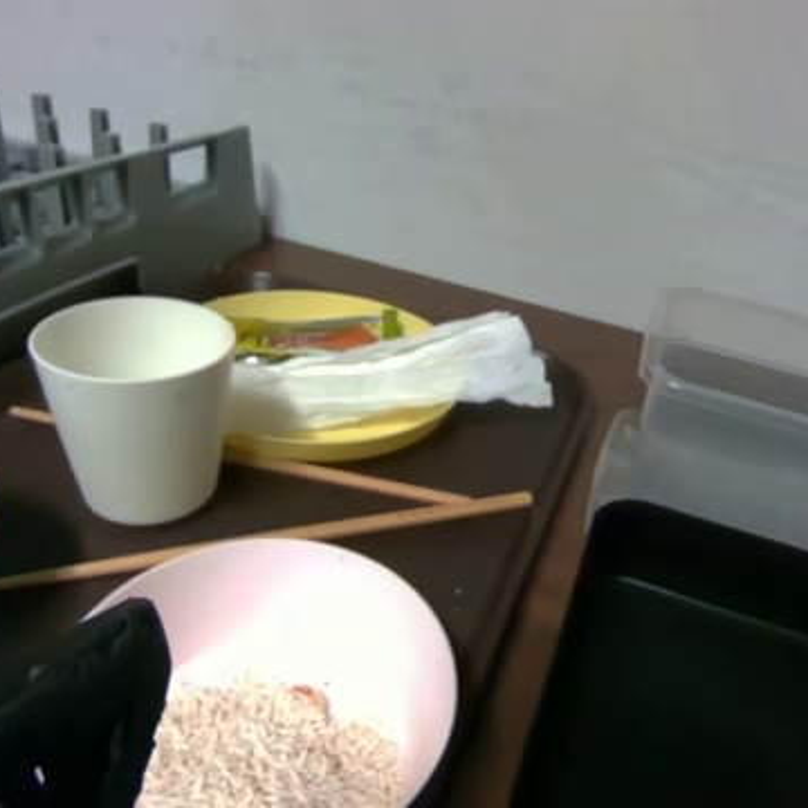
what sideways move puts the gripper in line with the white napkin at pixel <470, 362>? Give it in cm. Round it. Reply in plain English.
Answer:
Taken left-right from the claw, the white napkin at pixel <470, 362> is located 3 centimeters left.
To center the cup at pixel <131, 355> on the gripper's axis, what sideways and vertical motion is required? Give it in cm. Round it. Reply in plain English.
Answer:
To line the gripper up with the cup at pixel <131, 355> in its own frame, it should move 18 centimeters left and 5 centimeters down.
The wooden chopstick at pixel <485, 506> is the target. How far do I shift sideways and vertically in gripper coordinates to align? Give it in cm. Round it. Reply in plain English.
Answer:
To center the wooden chopstick at pixel <485, 506> on the tool axis, the gripper moves 2 centimeters left and 13 centimeters down.
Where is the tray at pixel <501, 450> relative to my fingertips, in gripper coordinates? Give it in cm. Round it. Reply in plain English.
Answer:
Measured from the fingertips in the gripper frame, the tray at pixel <501, 450> lies 1 centimeter left, 13 centimeters down and 31 centimeters forward.
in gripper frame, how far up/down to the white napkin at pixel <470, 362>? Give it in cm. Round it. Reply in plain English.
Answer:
In the gripper's own frame, the vertical correction needed to align with the white napkin at pixel <470, 362> is 9 centimeters down.
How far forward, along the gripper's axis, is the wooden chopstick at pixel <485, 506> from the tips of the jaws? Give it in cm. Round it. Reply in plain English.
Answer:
Along the tool axis, the wooden chopstick at pixel <485, 506> sits beyond the tool tip by 25 centimeters.
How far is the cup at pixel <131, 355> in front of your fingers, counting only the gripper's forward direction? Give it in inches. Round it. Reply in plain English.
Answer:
To be level with the cup at pixel <131, 355>, the gripper must still advance 9 inches.
